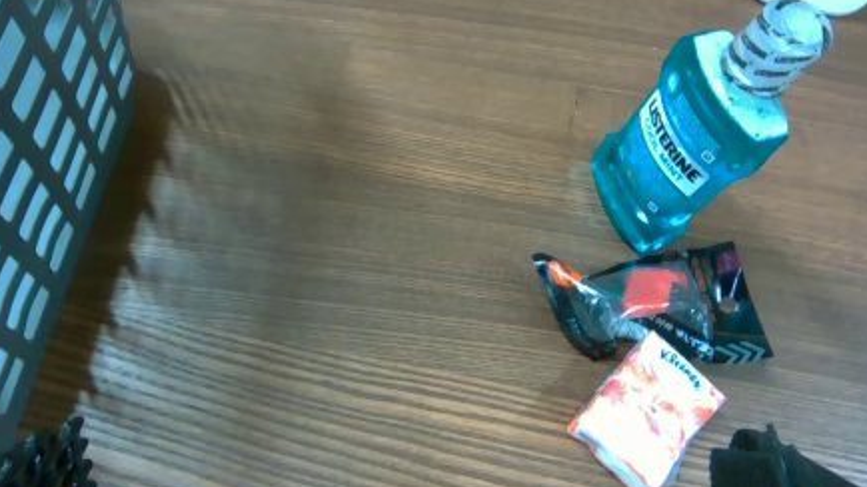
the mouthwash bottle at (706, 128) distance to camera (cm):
31.6
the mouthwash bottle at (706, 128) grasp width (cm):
6.9
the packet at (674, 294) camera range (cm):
38.1
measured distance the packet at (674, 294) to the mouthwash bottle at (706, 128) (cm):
10.9
